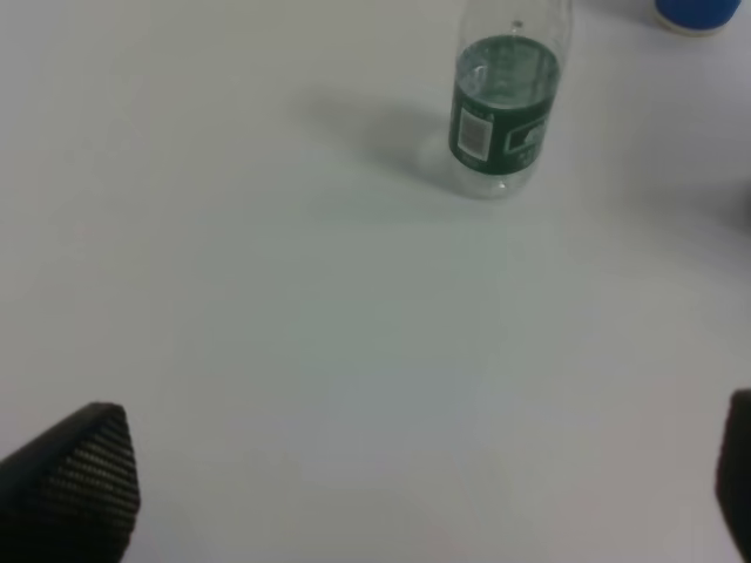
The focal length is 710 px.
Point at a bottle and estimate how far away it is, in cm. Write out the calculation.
Position in the image: (505, 112)
Opposite edges: (454, 77), (550, 108)
Apparent span = √((550 − 454)² + (108 − 77)²) = 101 px
Physical span ≈ 5.5 cm
Depth = focal length × physical span / apparent span = 710 × 5.5 / 101 = 38.7 cm
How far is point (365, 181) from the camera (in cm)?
44.7
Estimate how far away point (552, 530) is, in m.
0.320
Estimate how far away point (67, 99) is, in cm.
48.9
